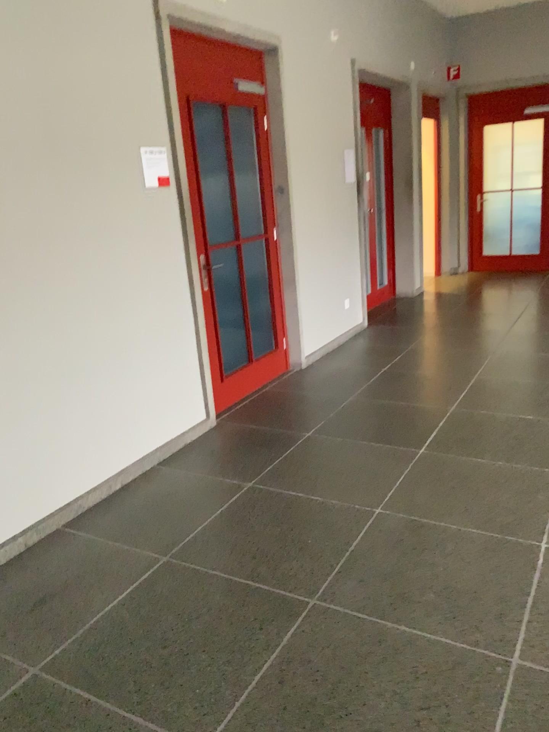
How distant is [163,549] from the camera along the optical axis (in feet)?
8.46

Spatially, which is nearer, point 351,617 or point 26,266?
point 351,617

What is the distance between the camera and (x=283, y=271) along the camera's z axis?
4.73m

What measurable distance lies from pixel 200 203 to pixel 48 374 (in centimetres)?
152

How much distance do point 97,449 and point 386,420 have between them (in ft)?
5.62

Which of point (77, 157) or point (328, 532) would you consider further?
point (77, 157)

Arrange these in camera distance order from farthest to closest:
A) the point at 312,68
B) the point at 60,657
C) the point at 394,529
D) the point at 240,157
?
the point at 312,68 → the point at 240,157 → the point at 394,529 → the point at 60,657

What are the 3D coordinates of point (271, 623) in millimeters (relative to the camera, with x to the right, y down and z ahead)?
(-6, 917, 2100)

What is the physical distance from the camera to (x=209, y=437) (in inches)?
146

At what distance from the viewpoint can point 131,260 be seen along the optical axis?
3.23 meters

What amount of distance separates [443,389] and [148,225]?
7.32ft

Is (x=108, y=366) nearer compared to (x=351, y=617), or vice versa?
(x=351, y=617)

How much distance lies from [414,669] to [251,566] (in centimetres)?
78

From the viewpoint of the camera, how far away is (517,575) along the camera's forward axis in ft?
7.32

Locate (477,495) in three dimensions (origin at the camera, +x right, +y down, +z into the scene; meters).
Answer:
(0.94, 0.63, 2.81)

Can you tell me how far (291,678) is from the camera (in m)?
1.85

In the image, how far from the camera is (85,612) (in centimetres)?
223

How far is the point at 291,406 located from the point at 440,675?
239 centimetres

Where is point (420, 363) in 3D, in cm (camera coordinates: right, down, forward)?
(115, 4, 474)

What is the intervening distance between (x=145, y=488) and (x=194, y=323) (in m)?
1.09

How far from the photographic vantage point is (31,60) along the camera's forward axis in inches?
102

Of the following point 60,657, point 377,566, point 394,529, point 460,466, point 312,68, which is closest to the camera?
point 60,657

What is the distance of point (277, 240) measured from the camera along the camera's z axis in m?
4.67
